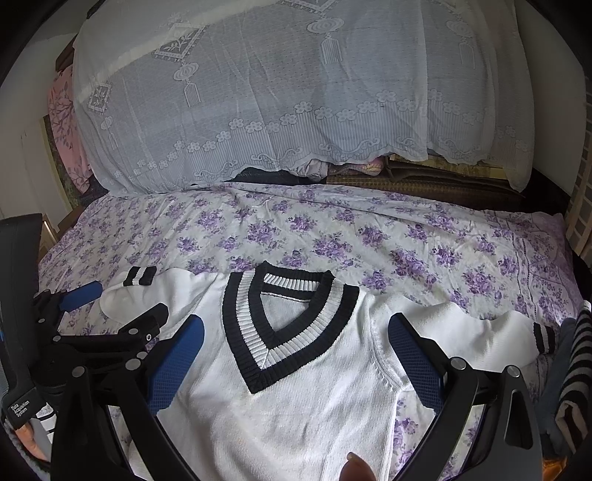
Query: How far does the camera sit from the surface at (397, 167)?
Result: 59.7 centimetres or so.
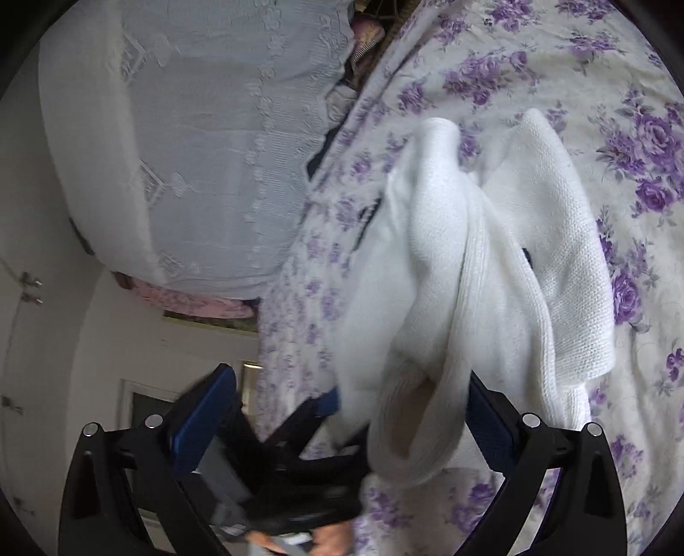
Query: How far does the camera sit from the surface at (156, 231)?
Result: 83.0 centimetres or so.
